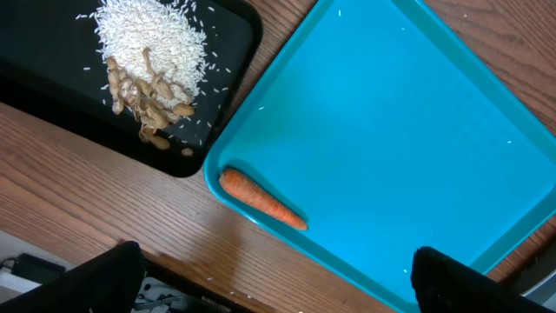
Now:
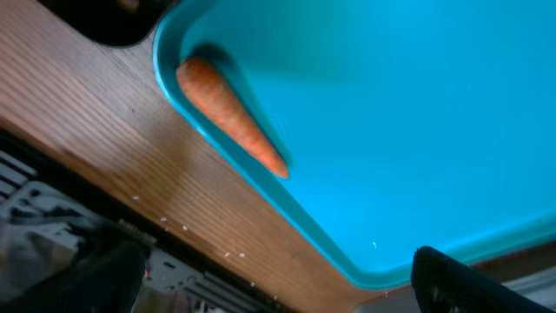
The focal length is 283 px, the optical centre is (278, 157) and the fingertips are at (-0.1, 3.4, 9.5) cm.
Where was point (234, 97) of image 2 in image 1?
[255, 185]
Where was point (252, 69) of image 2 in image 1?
[262, 164]
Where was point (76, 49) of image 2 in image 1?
[163, 186]
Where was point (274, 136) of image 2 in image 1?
[288, 203]
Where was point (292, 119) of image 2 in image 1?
[295, 187]
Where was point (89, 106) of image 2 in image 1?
[173, 218]
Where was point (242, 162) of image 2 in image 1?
[274, 226]
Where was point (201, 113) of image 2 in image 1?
[237, 200]
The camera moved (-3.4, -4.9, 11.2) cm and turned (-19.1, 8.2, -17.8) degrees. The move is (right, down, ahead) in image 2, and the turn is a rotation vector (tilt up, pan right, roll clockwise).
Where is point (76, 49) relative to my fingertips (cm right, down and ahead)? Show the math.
Match in image 1: (163, 186)
Lens distortion: small
Without the rotation = (163, 186) rotated by (19.1, -8.2, 17.8) degrees = (118, 42)
Parallax in x = 118 - 76 = 42 px
Pixels from centre = 118 - 278 = -160 px
Depth = (focal length * move right - pixels from centre * move ahead) / parallax = (283 * (-3.4) - (-160) * 11.2) / 42 = (-962.2 - (-1792)) / 42 = 829.8 / 42 = 19.8 cm
Right of the camera ~ -14.4 cm
Down from the camera ~ -7.6 cm
Offset = (right, down, depth) - fingertips = (-14.4, -7.6, 19.8) - (-0.1, 3.4, 9.5) = (-14.3, -11.0, 10.3) cm
Would the fingertips close on that exact spot? no
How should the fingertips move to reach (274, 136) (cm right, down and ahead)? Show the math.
Match in image 1: (288, 203)
Lens distortion: small
Without the rotation = (288, 203) rotated by (19.1, -8.2, 17.8) degrees = (248, 104)
Parallax in y = 104 - 136 = -32 px
Pixels from centre = 104 - 157 = -53 px
Depth = (focal length * move down - pixels from centre * move ahead) / parallax = (283 * (-4.9) - (-53) * 11.2) / (-32) = (-1386.7 - (-593.6)) / (-32) = -793.1 / (-32) = 24.8 cm
Right of the camera = (x - centre x) * depth / focal length = (274 - 278) * 24.8 / 283 = -0.4 cm
Down from the camera = (y - centre y) * depth / focal length = (136 - 157) * 24.8 / 283 = -1.8 cm
Offset = (right, down, depth) - fingertips = (-0.4, -1.8, 24.8) - (-0.1, 3.4, 9.5) = (-0.3, -5.2, 15.3) cm
Would the fingertips close on that exact spot? no
